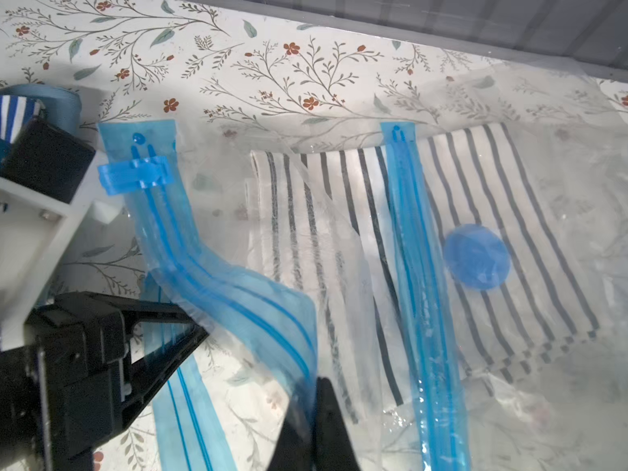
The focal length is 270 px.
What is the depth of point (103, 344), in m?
0.13
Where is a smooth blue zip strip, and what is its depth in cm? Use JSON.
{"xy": [441, 413], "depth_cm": 20.4}
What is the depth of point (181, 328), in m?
0.18
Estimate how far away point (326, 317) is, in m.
0.23
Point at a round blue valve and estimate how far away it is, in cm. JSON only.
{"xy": [476, 256], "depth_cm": 24.4}
